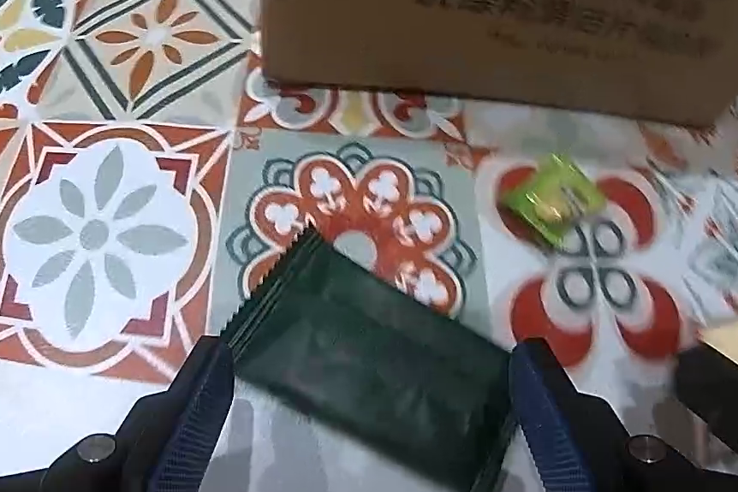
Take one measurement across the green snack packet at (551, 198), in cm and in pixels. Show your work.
Actual span ≈ 2.4 cm
Edges: (532, 176), (574, 223)
Span in pixels = √((574 - 532)² + (223 - 176)²) = 63 px
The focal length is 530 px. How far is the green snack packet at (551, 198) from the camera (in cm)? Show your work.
Depth = focal length × actual span / span in pixels = 530 × 2.4 / 63 = 20.2 cm
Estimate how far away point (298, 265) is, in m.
0.16
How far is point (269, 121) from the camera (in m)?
0.20
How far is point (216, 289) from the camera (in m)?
0.16
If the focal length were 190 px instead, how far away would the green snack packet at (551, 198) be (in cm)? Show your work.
Depth = focal length × actual span / span in pixels = 190 × 2.4 / 63 = 7.2 cm
